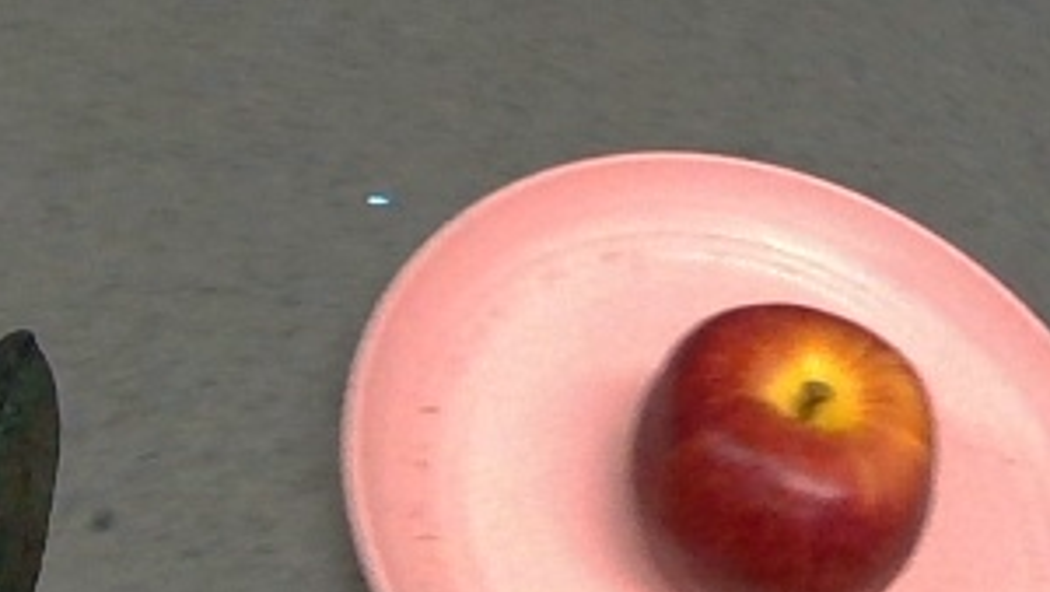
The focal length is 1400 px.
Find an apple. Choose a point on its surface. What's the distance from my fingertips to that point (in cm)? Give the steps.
Where the fingertips would meet: at (636, 383), depth: about 10.2 cm
Apple: at (782, 457), depth: about 33.2 cm
Ahead = object depth - fingertip depth = 33.2 - 10.2 = 23.0 cm
Right of the fingertips: about 5.8 cm
Down from the fingertips: about 5.9 cm
Total distance = sqrt(ahead^2 + right^2 + down^2) = sqrt(23.0^2 + 5.8^2 + 5.9^2) = 24.4 cm
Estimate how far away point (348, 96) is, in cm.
51.0
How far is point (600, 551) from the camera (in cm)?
38.3
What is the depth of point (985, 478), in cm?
42.0
